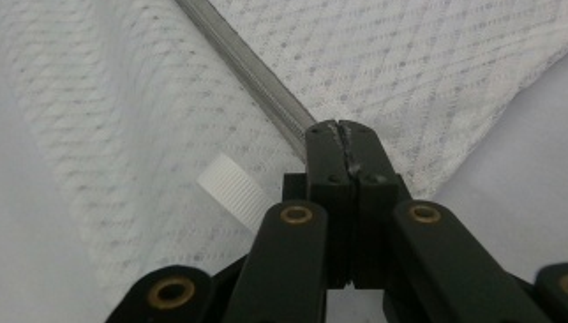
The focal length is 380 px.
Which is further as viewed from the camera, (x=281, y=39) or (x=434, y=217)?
(x=281, y=39)

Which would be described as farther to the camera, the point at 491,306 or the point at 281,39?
the point at 281,39

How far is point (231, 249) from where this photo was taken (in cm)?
9.4

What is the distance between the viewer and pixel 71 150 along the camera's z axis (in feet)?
0.416

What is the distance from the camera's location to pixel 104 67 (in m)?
0.147

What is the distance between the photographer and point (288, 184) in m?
0.086

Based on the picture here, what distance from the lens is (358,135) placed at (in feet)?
0.290

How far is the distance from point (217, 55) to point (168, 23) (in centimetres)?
2.2

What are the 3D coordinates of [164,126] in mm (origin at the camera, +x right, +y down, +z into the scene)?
(-33, -10, 111)

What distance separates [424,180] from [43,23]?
0.578 ft

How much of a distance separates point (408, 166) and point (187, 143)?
59 mm

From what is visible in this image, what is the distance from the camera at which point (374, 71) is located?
12.2 centimetres

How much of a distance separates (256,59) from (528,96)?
8.9cm

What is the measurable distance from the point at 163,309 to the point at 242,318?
0.039 feet

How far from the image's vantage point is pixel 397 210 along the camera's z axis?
0.227 feet

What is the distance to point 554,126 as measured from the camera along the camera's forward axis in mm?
101

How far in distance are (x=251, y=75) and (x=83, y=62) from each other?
0.072 metres

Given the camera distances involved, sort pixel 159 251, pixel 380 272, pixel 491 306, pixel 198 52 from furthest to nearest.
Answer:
pixel 198 52
pixel 159 251
pixel 380 272
pixel 491 306

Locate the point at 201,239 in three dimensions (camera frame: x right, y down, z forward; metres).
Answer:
(-0.020, 0.019, 0.096)

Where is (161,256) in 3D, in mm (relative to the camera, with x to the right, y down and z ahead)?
(-30, 23, 97)

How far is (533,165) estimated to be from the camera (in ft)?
0.326

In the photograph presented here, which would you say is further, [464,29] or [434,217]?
[464,29]

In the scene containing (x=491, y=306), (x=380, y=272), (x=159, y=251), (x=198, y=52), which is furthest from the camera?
(x=198, y=52)
